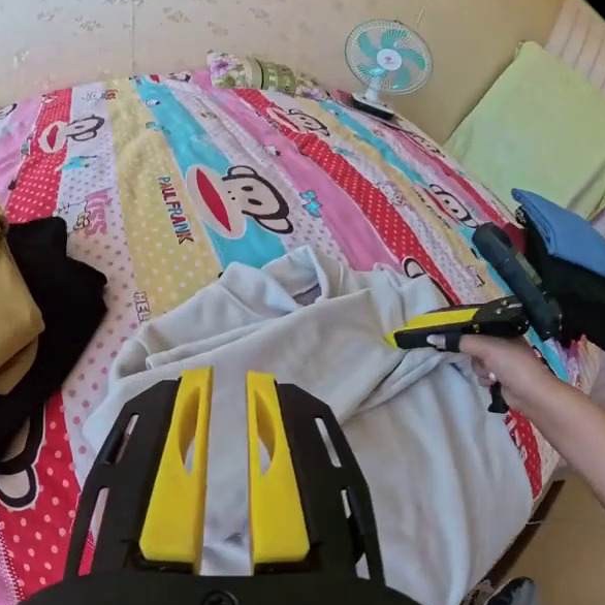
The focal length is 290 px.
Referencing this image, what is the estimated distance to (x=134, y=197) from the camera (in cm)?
44.0

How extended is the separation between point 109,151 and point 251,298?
1.719ft

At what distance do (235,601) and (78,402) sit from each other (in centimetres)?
30.5

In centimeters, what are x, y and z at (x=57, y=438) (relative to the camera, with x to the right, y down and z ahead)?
(-25.1, 12.9, 20.3)

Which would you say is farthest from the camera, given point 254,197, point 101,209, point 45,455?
point 254,197

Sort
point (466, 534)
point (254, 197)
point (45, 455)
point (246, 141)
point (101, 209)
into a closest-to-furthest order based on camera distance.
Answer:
point (45, 455) < point (466, 534) < point (101, 209) < point (254, 197) < point (246, 141)

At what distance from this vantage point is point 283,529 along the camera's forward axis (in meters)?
0.056

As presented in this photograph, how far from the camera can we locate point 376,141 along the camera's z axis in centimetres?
104.6

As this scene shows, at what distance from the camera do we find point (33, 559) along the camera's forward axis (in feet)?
0.382

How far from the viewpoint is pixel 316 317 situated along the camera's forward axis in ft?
1.161

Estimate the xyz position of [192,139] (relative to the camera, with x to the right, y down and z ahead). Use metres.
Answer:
(-0.237, -0.411, 0.638)

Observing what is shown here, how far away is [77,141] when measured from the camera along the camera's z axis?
540 millimetres

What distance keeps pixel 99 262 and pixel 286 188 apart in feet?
1.325

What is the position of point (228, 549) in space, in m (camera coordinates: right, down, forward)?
(-0.059, 0.232, 0.202)

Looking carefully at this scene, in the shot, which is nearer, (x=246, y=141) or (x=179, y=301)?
(x=179, y=301)

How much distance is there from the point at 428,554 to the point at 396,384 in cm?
22.6

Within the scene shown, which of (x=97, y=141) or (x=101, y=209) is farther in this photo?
(x=97, y=141)

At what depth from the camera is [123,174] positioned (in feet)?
1.551

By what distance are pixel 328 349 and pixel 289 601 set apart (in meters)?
0.318

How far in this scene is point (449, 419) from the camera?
0.388m

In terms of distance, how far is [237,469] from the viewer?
0.723 ft

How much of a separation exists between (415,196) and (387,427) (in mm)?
708

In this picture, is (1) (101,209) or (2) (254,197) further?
(2) (254,197)
